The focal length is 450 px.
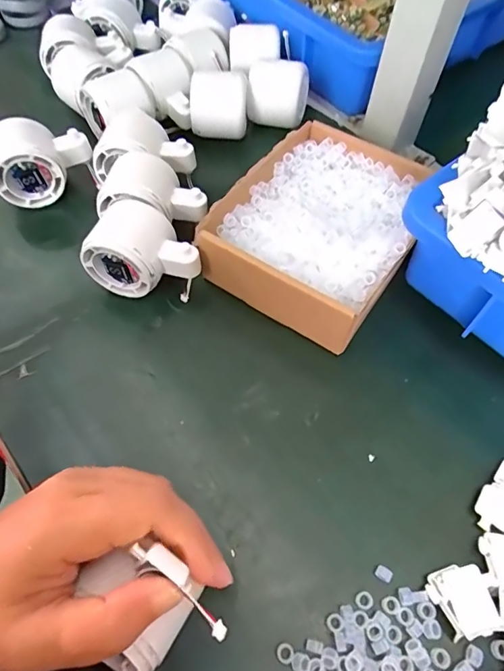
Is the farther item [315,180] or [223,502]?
[315,180]

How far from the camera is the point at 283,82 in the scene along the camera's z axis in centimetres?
44.1

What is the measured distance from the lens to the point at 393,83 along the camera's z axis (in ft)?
1.280

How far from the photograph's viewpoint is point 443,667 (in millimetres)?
238

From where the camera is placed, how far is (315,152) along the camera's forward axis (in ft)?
1.290

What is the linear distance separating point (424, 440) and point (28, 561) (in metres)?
0.240

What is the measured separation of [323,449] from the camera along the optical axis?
0.299m

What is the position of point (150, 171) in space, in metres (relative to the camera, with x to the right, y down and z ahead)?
(-0.081, -0.132, 0.363)

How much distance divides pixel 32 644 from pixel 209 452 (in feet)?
0.462

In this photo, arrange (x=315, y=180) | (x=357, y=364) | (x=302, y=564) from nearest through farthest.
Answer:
(x=302, y=564) → (x=357, y=364) → (x=315, y=180)

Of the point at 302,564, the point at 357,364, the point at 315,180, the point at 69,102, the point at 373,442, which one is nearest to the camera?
the point at 302,564

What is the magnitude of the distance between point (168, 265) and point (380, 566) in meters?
0.240

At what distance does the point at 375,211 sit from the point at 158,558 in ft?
0.979

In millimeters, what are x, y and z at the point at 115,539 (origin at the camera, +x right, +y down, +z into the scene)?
(-57, 85, 188)

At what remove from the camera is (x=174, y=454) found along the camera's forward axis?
29.2 cm

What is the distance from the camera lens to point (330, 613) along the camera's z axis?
9.81 inches

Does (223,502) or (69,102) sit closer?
(223,502)

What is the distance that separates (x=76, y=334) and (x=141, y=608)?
0.209m

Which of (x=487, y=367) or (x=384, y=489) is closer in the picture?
(x=384, y=489)

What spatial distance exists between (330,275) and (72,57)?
1.153 ft

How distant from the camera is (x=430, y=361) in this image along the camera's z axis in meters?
0.331

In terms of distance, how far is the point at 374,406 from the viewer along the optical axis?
1.040 ft

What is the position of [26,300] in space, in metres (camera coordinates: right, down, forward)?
(-0.234, -0.036, 0.470)
